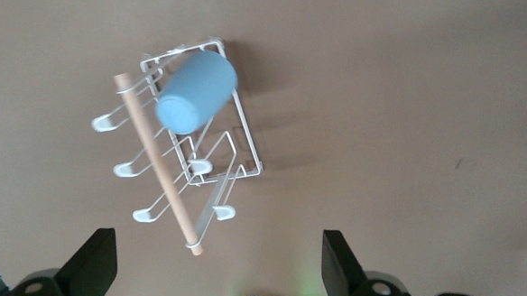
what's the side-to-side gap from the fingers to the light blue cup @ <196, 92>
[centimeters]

Left by 4.1 centimeters

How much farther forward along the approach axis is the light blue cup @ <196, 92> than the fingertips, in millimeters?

Roughly 237 millimeters

